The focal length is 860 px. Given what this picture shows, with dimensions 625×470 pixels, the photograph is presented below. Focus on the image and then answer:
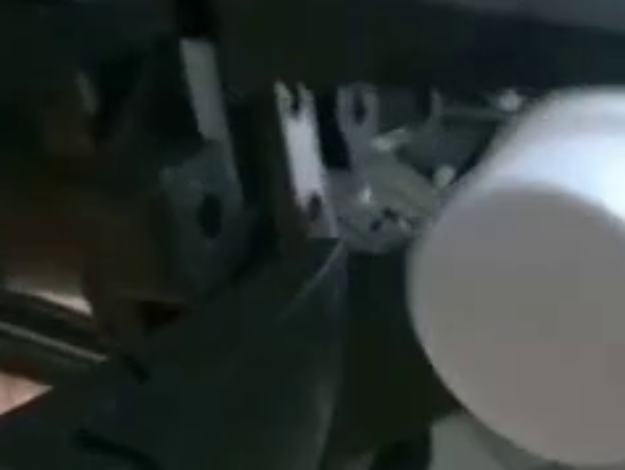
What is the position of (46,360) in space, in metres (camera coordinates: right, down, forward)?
(-0.173, 0.082, 0.649)

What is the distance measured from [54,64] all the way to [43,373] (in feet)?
1.755

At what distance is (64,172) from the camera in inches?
5.73

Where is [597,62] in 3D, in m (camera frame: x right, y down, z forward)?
(0.037, -0.022, 0.106)

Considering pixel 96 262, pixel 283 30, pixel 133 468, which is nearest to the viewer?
pixel 133 468

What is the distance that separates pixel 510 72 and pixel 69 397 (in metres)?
0.066

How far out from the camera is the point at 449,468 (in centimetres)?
286.6

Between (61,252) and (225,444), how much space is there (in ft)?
0.281

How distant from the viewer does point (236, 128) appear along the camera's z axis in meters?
0.142

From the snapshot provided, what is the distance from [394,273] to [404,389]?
0.77 inches

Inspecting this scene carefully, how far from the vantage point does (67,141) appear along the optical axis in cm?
14.3

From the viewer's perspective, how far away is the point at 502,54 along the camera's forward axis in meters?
0.110

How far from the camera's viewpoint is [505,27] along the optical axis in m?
0.108

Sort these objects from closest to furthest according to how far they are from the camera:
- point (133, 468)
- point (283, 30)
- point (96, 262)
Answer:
point (133, 468) < point (283, 30) < point (96, 262)

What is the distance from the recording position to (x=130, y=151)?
0.137 metres

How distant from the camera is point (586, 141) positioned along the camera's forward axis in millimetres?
94

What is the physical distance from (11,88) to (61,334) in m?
0.555

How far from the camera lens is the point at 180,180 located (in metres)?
0.133

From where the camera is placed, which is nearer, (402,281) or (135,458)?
(135,458)

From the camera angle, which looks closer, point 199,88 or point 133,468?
point 133,468

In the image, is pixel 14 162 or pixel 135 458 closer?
pixel 135 458

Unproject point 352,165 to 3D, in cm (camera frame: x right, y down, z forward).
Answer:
(0.7, -1.2, 15.6)

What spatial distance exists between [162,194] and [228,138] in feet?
0.048
